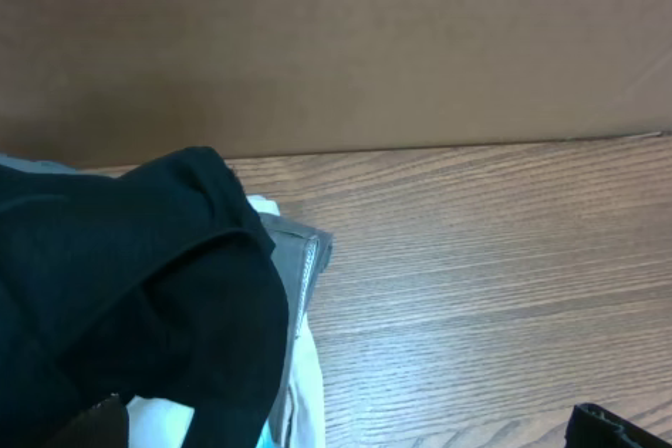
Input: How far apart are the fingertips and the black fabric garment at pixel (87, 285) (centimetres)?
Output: approx. 11.1 cm
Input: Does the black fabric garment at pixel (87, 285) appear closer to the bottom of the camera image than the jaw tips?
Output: no
